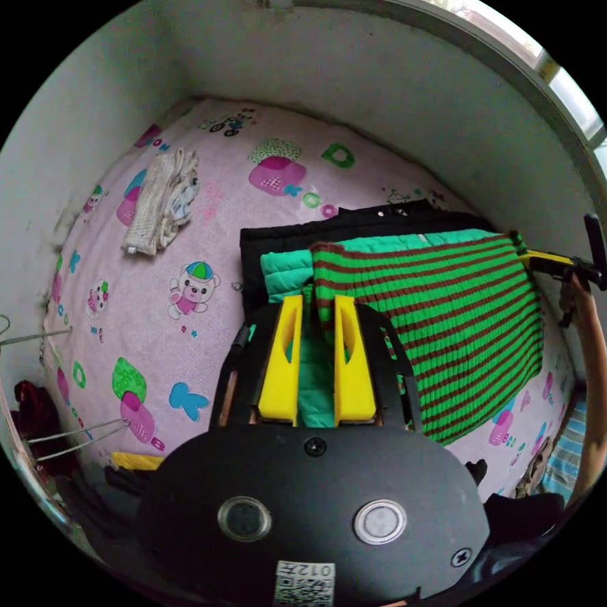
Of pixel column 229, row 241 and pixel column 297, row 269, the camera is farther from pixel column 229, row 241.
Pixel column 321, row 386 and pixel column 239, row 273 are 22.9 centimetres apart.
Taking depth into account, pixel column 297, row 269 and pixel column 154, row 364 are 32.8 centimetres apart.
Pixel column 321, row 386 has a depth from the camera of 16.7 centimetres.
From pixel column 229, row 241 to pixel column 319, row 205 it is 17.7 centimetres.
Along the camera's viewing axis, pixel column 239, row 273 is 31.3 centimetres out.
